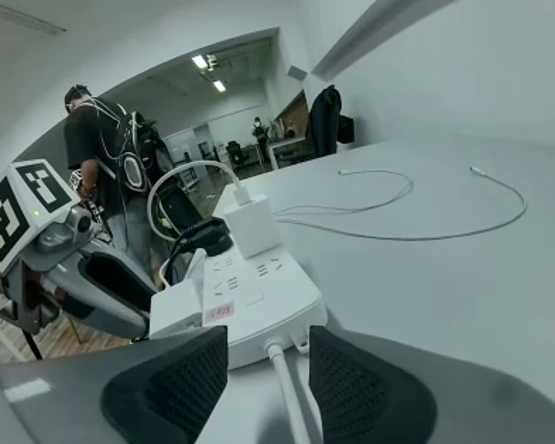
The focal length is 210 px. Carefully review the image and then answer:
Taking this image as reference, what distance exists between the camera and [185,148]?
15.793ft

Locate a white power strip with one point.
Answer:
[237,284]

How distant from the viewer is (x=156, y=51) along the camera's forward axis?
195.3 cm

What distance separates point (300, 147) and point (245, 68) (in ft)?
8.33

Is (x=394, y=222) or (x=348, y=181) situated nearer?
(x=394, y=222)

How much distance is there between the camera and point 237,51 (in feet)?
12.42

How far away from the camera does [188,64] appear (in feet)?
12.23

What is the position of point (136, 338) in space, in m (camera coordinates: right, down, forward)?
(-0.130, 0.108, 0.158)

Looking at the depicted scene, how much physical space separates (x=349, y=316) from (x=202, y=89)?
568.4 centimetres

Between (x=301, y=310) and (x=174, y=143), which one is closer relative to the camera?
(x=301, y=310)

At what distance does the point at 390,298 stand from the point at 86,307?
9.94 inches

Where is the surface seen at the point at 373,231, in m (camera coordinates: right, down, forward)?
(0.124, 0.013, 0.260)

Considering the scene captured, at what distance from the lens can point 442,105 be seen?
0.86 m

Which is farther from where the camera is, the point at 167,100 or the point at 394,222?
the point at 167,100

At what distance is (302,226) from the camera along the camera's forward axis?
0.33 metres

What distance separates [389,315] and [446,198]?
24.4 cm

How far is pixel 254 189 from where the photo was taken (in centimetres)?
66.9

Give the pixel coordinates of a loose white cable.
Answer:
(438, 237)

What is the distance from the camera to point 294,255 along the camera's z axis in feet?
0.86
